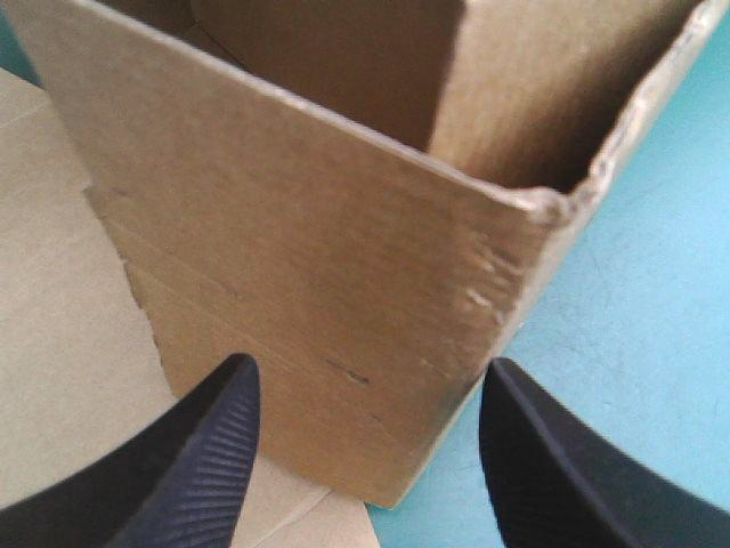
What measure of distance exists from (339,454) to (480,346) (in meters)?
0.10

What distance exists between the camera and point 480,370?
11.3 centimetres

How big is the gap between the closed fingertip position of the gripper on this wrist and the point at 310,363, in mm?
26

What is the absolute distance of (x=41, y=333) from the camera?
261 millimetres

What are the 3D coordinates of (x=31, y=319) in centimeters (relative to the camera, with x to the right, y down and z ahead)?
(-15.4, 3.3, 26.4)

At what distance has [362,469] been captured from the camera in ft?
0.62

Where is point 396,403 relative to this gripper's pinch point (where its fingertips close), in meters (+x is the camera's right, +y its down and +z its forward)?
(0.007, 0.006, 0.015)

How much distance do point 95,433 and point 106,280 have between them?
0.236ft

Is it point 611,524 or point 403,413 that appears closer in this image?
point 611,524

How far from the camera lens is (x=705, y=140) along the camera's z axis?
12.58 inches

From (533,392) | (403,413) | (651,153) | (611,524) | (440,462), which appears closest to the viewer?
(611,524)

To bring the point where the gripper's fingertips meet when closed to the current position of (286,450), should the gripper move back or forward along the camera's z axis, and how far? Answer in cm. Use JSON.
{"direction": "forward", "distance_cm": 9.1}

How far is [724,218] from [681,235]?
1.10 inches

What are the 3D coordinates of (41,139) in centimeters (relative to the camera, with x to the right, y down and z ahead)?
(-17.8, -5.9, 31.4)

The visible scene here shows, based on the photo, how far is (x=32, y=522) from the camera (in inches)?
2.42

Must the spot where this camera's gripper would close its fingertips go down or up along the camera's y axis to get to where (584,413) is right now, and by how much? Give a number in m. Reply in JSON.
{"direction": "down", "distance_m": 0.039}

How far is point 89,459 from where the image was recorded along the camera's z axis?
0.23m

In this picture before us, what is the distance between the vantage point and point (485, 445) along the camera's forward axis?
11.5cm

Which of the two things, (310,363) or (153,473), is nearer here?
(153,473)

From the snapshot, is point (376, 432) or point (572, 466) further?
point (376, 432)

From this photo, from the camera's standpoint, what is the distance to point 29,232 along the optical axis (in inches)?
11.27

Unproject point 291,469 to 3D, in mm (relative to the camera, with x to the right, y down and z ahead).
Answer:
(-29, 88, 225)

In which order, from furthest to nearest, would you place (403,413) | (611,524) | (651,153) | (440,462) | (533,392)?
(651,153) > (440,462) > (403,413) > (533,392) > (611,524)

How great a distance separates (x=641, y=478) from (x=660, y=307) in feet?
0.71

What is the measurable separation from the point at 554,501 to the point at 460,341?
31 mm

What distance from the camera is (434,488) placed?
0.734ft

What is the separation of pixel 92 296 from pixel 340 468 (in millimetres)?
150
